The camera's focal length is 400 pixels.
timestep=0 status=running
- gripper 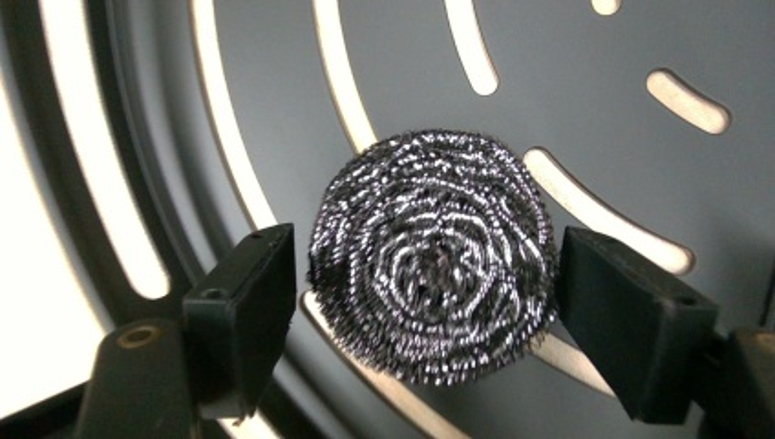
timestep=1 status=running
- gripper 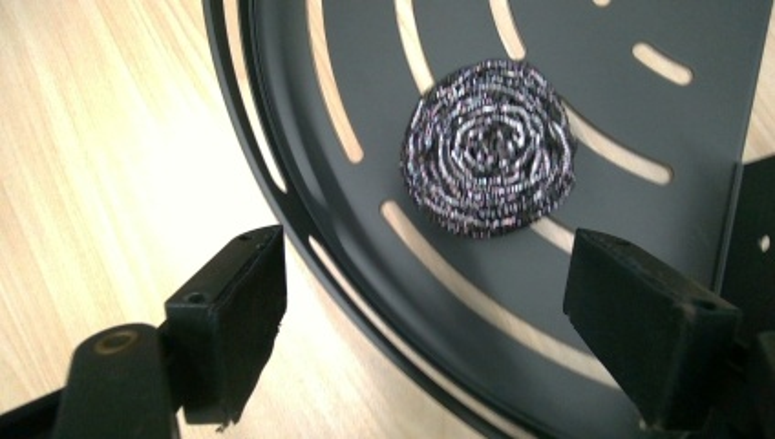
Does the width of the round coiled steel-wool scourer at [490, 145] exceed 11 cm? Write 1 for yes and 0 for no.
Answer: 0
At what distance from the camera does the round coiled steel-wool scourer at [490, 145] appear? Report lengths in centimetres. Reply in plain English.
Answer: Its depth is about 12.3 cm.
